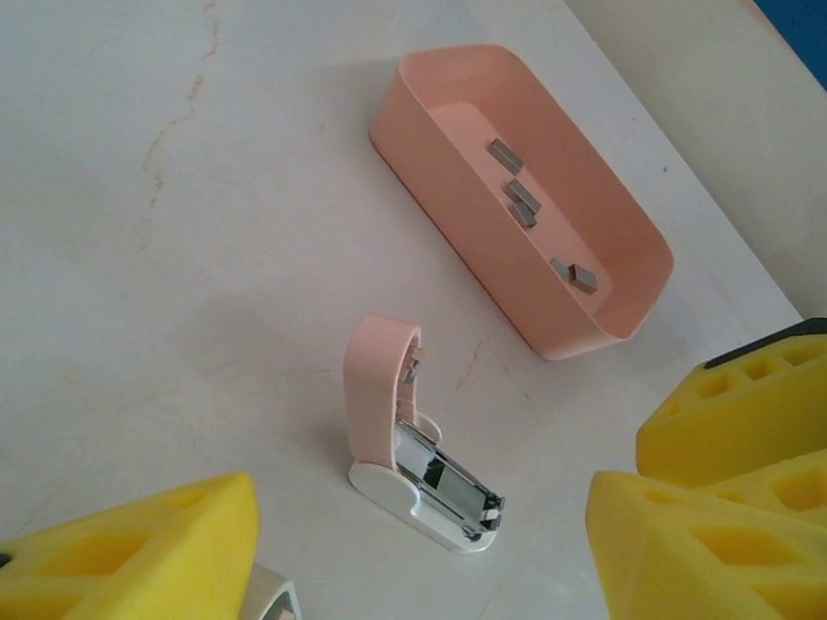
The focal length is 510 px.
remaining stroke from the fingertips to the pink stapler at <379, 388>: 1.7 inches
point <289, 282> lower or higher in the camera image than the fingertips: higher
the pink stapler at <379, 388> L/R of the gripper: left
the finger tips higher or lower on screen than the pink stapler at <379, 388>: lower
